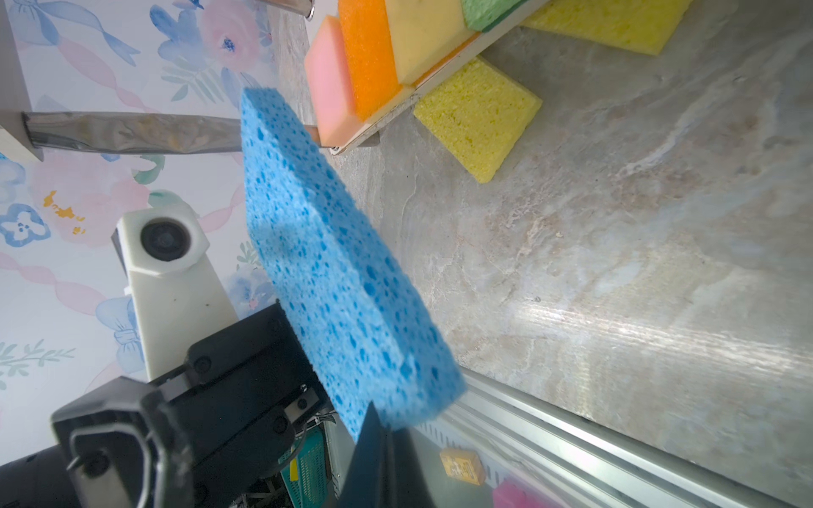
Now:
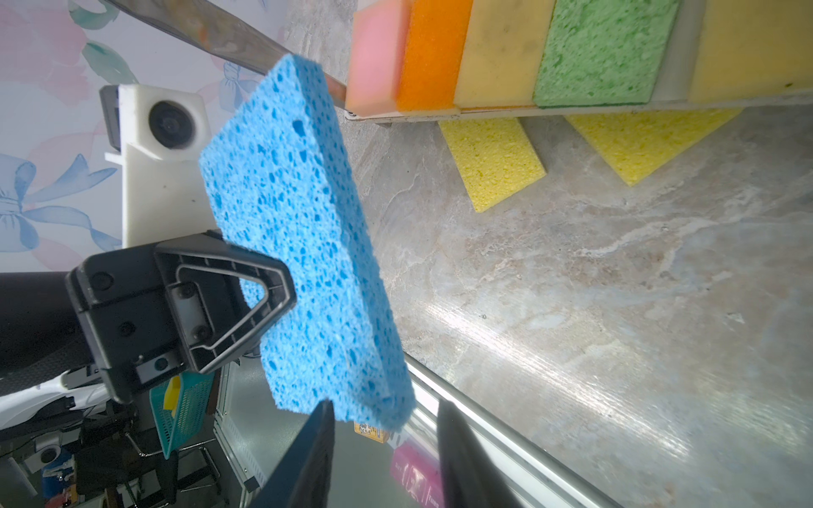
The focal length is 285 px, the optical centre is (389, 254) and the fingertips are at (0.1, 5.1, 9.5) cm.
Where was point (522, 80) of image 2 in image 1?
[448, 15]
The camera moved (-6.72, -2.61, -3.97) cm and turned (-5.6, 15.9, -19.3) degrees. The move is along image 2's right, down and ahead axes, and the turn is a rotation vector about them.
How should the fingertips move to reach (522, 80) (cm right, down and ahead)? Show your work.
In image 1: (448, 15)
Lens distortion: small
With the camera's turn undone = (448, 15) rotated by (5.6, -15.9, 19.3) degrees = (453, 2)
Disparity in y = 2 - 80 = -78 px
Pixels from centre = 2 - 254 = -252 px
Depth = (focal length * move down - pixels from centre * move ahead) / disparity = (285 * (-2.61) - (-252) * (-3.97)) / (-78) = (-743.85 - 1000.44) / (-78) = -1744.29 / (-78) = 22.4 cm
Right of the camera ≈ 10.5 cm
Down from the camera ≈ -12.8 cm
From the fingertips = (right, down, depth) - fingertips = (10.5, -12.8, 22.4) - (0.1, 5.1, 9.5) = (10.4, -17.9, 12.9) cm
Is that point where the fingertips would close? no
